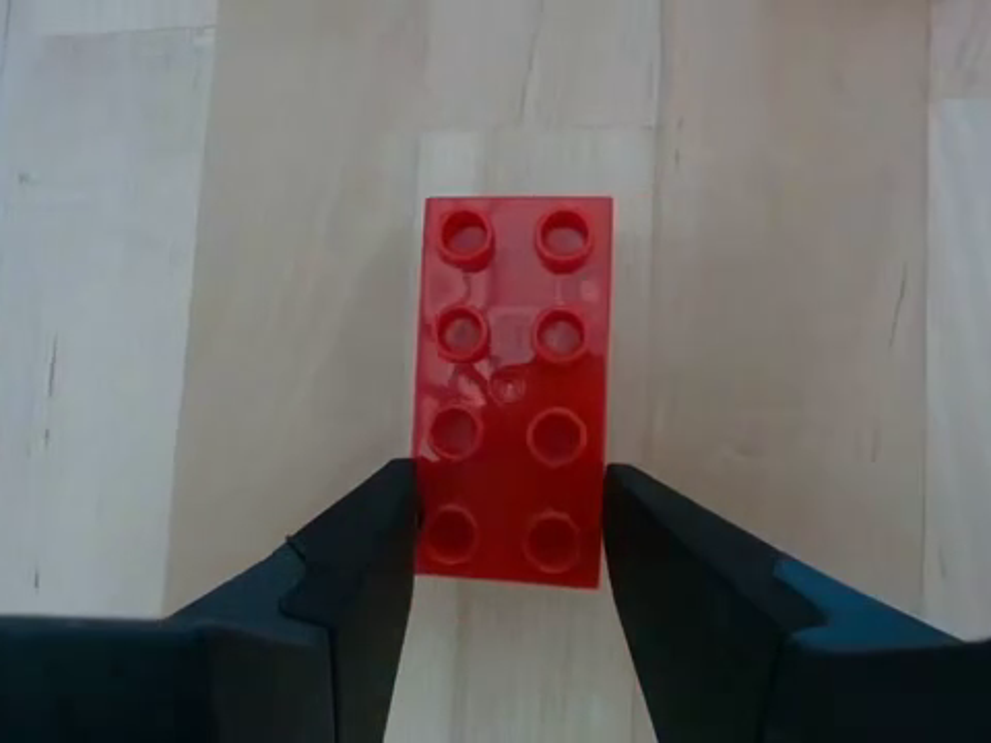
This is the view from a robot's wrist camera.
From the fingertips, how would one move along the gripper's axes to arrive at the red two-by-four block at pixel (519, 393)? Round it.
right 0cm; up 2cm; back 0cm
